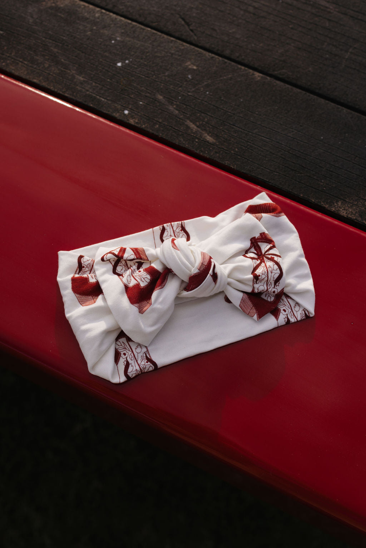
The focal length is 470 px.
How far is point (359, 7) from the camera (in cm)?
46.1
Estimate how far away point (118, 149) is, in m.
0.384
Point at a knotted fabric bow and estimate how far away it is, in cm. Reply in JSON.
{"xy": [185, 287], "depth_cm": 32.7}
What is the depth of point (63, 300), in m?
0.332
